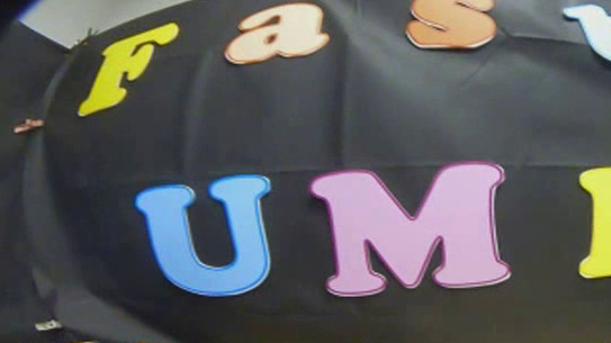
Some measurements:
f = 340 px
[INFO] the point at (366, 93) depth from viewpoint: 645mm.
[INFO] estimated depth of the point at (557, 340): 467mm.
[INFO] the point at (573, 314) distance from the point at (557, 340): 75mm.
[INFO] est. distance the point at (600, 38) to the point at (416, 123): 518mm.
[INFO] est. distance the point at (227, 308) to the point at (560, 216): 746mm.
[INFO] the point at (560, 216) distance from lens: 501mm.
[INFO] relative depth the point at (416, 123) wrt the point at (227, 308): -97mm.
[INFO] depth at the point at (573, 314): 464mm.
